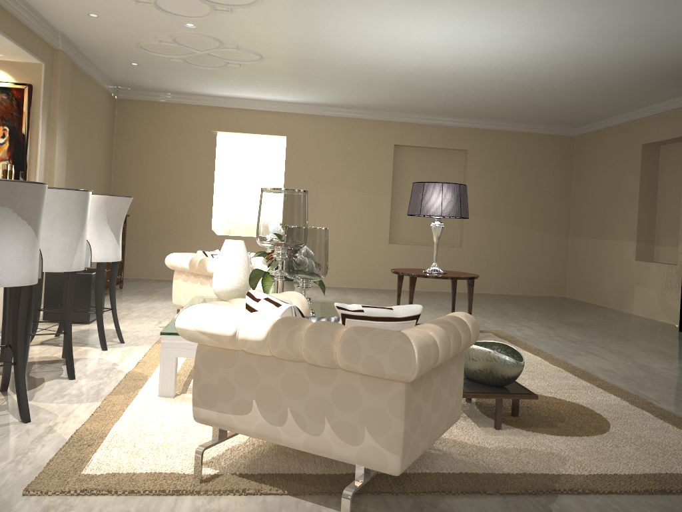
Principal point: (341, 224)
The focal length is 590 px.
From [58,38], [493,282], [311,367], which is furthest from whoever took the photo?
[493,282]

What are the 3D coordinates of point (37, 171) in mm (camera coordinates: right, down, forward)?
(-2600, -451, 5056)

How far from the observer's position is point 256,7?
4.28 metres

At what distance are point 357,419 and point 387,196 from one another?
6.33m

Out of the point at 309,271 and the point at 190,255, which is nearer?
the point at 309,271

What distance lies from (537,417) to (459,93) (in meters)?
4.59

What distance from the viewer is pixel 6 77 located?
5.02m

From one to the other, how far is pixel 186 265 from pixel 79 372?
1.33 meters

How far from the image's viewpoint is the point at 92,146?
656 cm

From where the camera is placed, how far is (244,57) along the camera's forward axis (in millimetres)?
5616

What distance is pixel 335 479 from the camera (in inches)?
75.4

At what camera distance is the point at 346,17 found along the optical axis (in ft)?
14.4

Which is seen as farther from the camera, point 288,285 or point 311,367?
point 288,285

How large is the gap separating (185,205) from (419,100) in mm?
3231

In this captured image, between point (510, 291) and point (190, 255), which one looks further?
point (510, 291)

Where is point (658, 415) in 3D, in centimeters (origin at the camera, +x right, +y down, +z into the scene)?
(152, 91, 283)

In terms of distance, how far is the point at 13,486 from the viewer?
1772 mm

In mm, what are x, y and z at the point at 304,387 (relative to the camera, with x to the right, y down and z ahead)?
(-108, 483, 1752)

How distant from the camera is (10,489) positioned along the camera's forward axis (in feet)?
5.74

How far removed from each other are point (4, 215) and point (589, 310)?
6.32 meters

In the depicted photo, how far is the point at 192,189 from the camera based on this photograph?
7.58m

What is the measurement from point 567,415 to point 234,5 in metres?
3.42

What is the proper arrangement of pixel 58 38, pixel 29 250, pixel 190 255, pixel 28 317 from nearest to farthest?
pixel 29 250 < pixel 28 317 < pixel 190 255 < pixel 58 38
